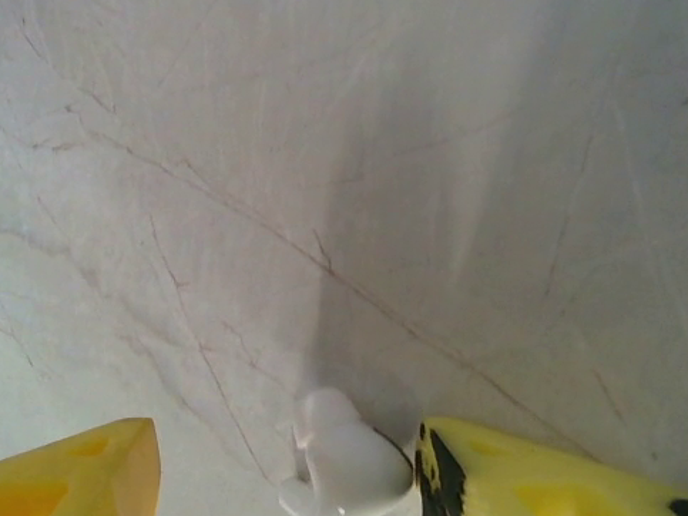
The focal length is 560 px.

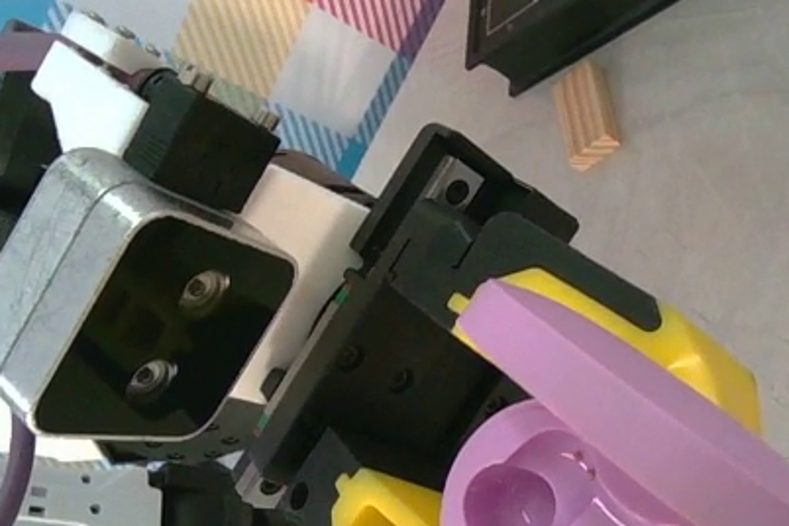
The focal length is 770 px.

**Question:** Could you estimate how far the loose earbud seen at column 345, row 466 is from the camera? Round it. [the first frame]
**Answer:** 10 cm

